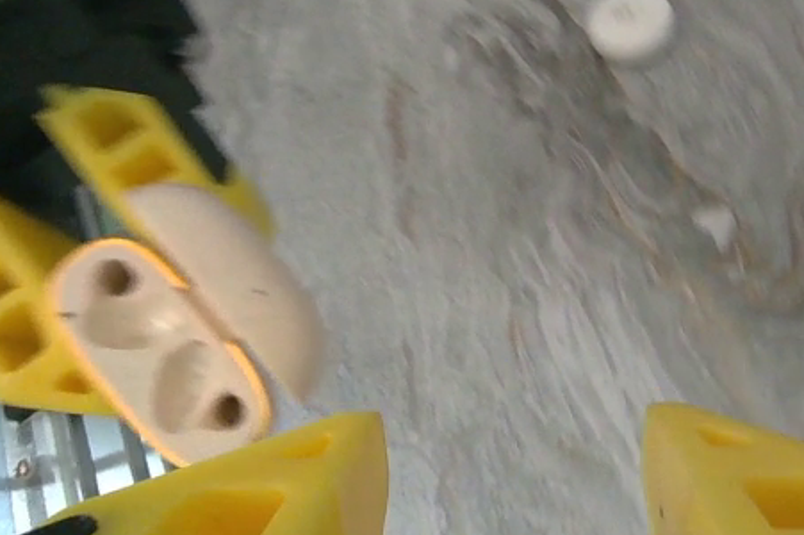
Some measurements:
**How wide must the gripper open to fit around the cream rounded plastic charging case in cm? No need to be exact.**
4 centimeters

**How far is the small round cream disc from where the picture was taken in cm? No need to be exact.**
40 centimeters

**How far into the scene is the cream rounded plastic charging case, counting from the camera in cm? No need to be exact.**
14 centimeters

